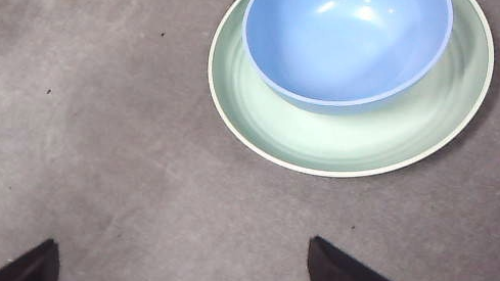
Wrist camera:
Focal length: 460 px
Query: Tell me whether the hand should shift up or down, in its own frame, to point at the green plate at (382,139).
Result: Down
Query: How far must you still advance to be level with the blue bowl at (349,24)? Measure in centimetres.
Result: 28.8 cm
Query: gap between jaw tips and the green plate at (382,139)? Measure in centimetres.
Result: 25.6 cm
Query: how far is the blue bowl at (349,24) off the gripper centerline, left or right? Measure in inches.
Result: Right: 5.4 in
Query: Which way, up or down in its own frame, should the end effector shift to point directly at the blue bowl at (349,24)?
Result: Up
